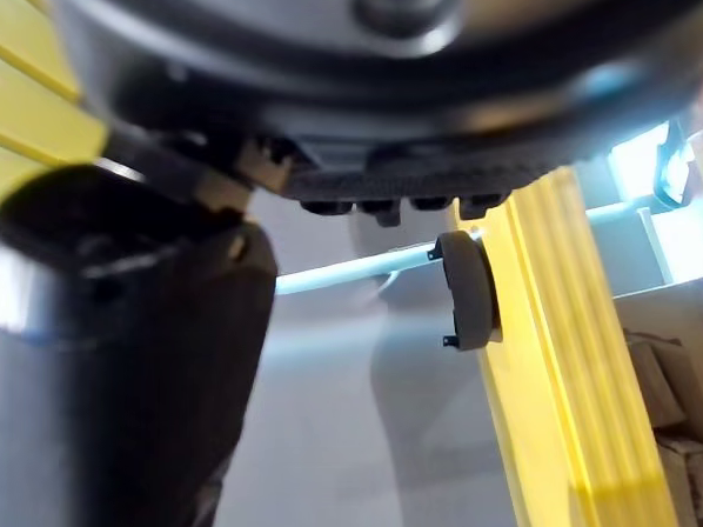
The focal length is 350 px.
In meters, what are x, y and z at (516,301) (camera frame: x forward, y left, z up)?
(0.254, -0.121, -0.028)

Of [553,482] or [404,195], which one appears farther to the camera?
[553,482]

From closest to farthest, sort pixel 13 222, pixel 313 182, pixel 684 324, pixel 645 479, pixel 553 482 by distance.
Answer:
1. pixel 13 222
2. pixel 313 182
3. pixel 645 479
4. pixel 553 482
5. pixel 684 324

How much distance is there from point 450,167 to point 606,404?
199mm

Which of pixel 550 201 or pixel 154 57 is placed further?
pixel 550 201

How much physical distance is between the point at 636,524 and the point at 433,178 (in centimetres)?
23.6

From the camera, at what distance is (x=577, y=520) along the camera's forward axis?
191 millimetres

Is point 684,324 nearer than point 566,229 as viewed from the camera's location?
No

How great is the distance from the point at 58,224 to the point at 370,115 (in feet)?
0.14

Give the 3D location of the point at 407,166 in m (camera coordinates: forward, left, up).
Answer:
(0.065, -0.010, 0.017)

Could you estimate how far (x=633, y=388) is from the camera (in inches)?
7.37

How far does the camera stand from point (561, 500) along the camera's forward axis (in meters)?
0.22

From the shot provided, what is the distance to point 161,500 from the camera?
5.4 centimetres

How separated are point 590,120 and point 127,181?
69 millimetres

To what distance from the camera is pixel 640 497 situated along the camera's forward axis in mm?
179

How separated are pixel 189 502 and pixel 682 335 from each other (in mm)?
525

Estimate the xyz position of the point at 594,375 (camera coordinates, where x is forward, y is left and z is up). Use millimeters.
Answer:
(191, -136, -63)

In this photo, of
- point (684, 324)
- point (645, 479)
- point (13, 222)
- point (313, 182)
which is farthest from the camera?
point (684, 324)

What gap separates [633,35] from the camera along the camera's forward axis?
0.04m

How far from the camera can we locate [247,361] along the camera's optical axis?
0.224 feet

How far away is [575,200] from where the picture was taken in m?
0.21

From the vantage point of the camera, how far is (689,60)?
0.04 m

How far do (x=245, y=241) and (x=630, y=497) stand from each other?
244mm
